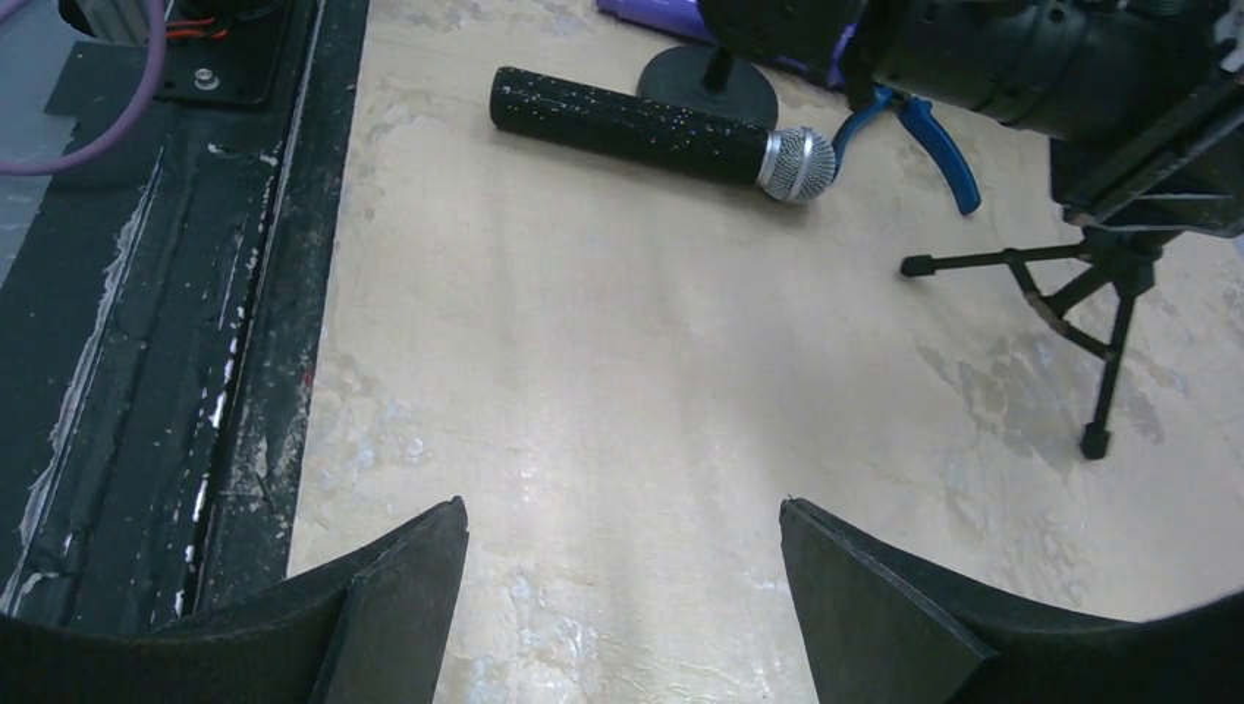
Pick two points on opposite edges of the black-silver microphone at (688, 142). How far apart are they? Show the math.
True size ≈ 22.9 cm
Edges: (490, 102), (832, 172)
Apparent size = √((832 - 490)² + (172 - 102)²) = 349 px
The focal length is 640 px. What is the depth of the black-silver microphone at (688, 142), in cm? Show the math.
Depth = focal length · true size / apparent size = 640 · 22.9 / 349 = 42.0 cm
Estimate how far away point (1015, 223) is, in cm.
49.1
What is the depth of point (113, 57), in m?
0.396
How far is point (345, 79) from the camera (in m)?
0.440
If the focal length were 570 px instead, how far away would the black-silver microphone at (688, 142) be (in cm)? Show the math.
Depth = focal length · true size / apparent size = 570 · 22.9 / 349 = 37.4 cm
